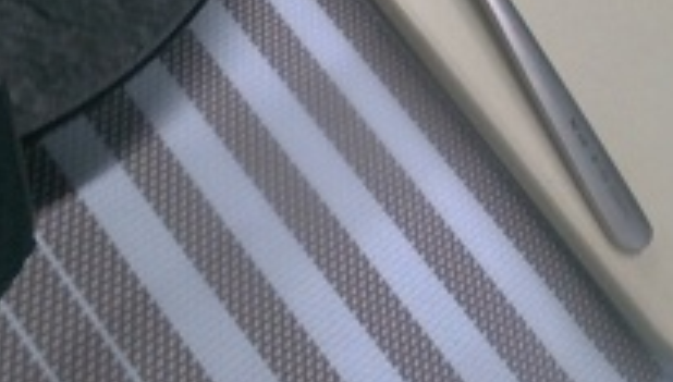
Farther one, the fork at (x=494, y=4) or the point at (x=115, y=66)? fork at (x=494, y=4)
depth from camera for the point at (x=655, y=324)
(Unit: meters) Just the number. 0.173
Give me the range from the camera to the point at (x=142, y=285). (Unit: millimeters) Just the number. 153
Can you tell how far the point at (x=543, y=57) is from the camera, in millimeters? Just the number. 194
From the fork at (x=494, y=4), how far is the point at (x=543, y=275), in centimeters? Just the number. 7.5
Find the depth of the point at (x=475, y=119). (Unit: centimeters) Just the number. 18.5
